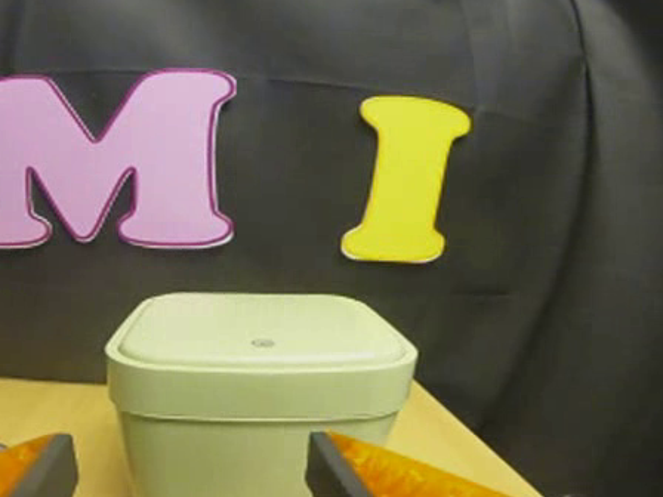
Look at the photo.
The bin at [227, 465] is at a depth of 27 centimeters.
The camera's distance to the point at [500, 173] comes out to 69 centimeters.
Straight-line distance, the point at [188, 8] to the bin at [227, 465]: 59 centimeters.
